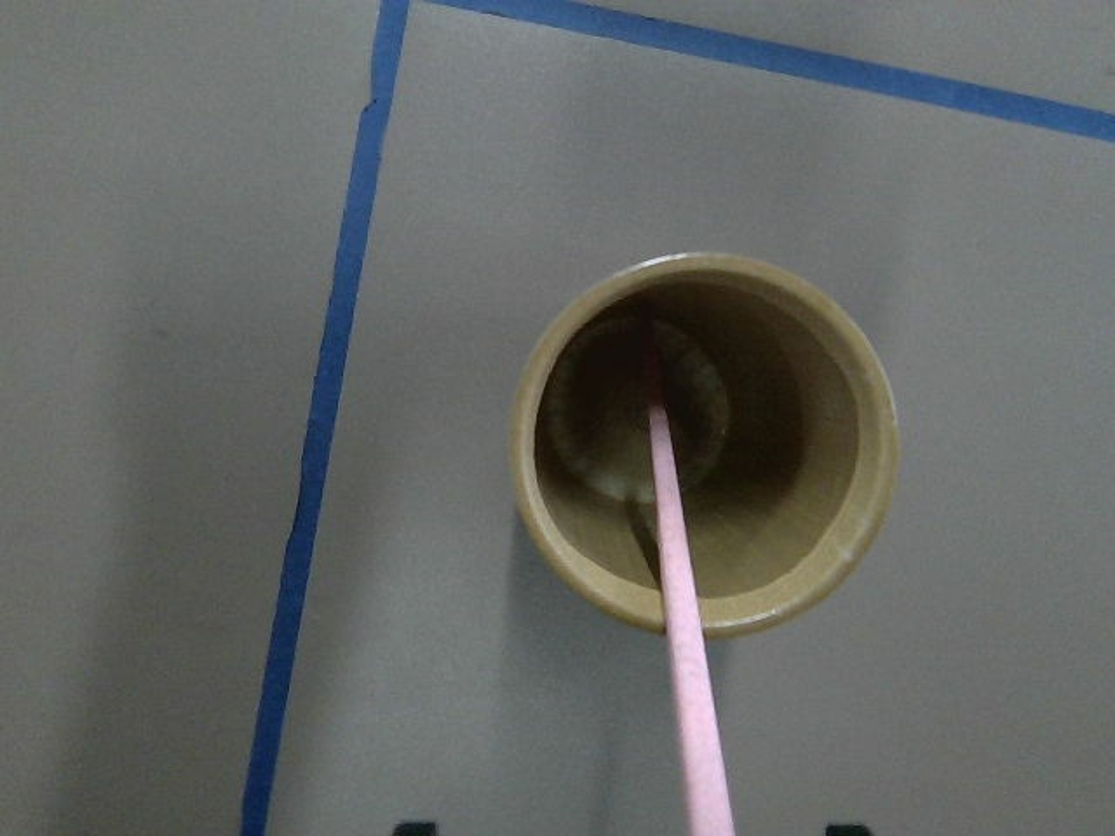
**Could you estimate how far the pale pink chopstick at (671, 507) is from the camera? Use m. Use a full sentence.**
The z-distance from the camera to the pale pink chopstick at (671, 507) is 0.195 m.

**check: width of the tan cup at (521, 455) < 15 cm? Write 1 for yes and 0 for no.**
1

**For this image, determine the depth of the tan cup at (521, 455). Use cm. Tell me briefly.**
The depth of the tan cup at (521, 455) is 17.2 cm.

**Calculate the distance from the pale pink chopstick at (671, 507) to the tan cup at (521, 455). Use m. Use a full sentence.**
Measured point to point, the pale pink chopstick at (671, 507) and the tan cup at (521, 455) are 0.044 m apart.

